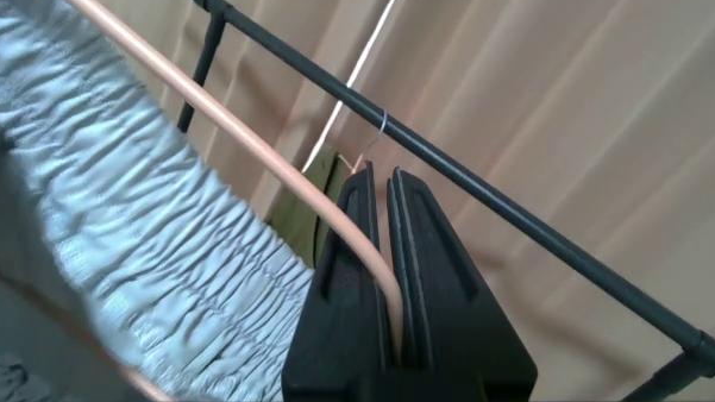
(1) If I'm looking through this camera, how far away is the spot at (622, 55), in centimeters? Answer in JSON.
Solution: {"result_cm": 45.8}
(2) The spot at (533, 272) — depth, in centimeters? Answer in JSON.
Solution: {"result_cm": 57.9}
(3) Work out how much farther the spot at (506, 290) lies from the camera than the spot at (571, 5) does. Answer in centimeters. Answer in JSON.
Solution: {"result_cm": 16.0}
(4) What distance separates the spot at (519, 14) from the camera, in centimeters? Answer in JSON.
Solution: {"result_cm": 47.8}
